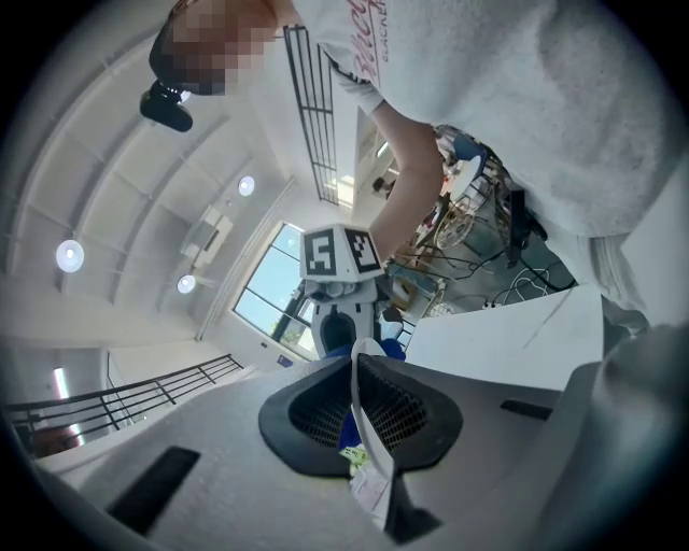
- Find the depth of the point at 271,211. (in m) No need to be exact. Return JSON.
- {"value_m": 4.8}
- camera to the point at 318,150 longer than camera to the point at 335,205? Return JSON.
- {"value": false}
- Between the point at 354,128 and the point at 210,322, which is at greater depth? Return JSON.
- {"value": "point at 210,322"}
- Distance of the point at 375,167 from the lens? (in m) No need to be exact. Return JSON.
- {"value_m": 4.8}
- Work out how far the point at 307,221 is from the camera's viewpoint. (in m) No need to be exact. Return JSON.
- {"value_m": 5.2}
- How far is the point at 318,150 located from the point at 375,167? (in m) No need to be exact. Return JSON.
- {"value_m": 2.2}
